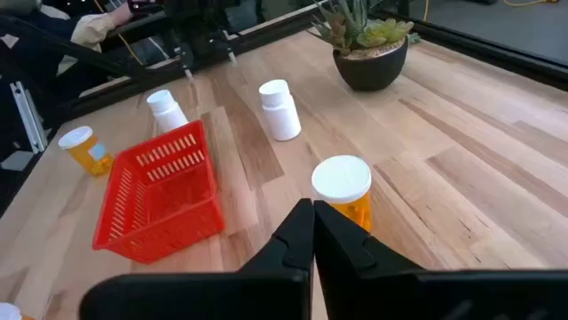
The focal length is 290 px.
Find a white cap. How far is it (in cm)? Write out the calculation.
Pixel: (342, 179)
Endpoints: (314, 188), (369, 170)
Size in pixels = √((369 − 314)² + (188 − 170)²) = 58 px
Real size ≈ 4.3 cm
Distance = focal length × real size / size in pixels = 290 × 4.3 / 58 = 21.5 cm
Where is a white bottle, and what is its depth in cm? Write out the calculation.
Pixel: (169, 115)
Endpoints: (155, 116), (177, 104)
Size in pixels = √((177 − 155)² + (116 − 104)²) = 25 px
Real size ≈ 3.7 cm
Distance = focal length × real size / size in pixels = 290 × 3.7 / 25 = 42.9 cm
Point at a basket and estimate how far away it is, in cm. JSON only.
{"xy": [178, 196], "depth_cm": 34.8}
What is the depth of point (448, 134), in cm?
31.2
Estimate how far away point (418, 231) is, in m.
0.240
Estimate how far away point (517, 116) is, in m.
0.306
